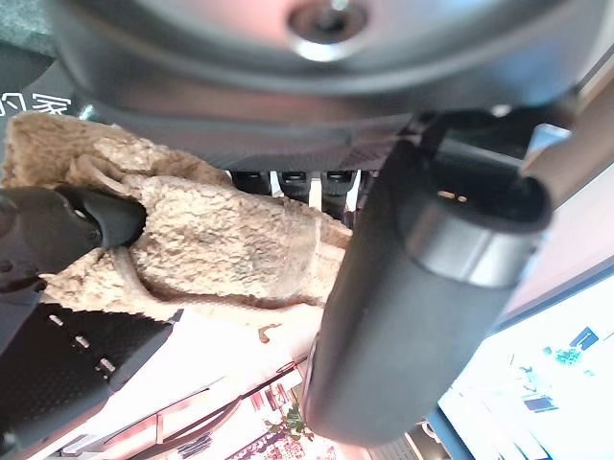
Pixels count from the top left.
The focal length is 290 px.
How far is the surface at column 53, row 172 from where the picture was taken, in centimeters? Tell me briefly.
Seen from the camera, the surface at column 53, row 172 lies at a depth of 12.7cm.
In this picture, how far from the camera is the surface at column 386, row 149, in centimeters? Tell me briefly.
The surface at column 386, row 149 is at a depth of 7.2cm.
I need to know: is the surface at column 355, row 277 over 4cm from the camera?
Yes.
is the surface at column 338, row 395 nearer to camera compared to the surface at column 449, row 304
No.
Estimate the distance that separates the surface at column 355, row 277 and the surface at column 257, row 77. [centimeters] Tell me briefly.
From the surface at column 355, row 277 to the surface at column 257, row 77 it is 4.4cm.
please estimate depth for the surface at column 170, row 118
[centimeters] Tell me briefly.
Looking through the camera, the surface at column 170, row 118 is about 6.1cm away.
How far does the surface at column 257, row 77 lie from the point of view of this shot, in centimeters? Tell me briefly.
The estimated depth of the surface at column 257, row 77 from the camera is 5.1cm.
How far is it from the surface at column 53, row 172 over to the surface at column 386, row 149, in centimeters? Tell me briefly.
From the surface at column 53, row 172 to the surface at column 386, row 149 it is 14.4cm.
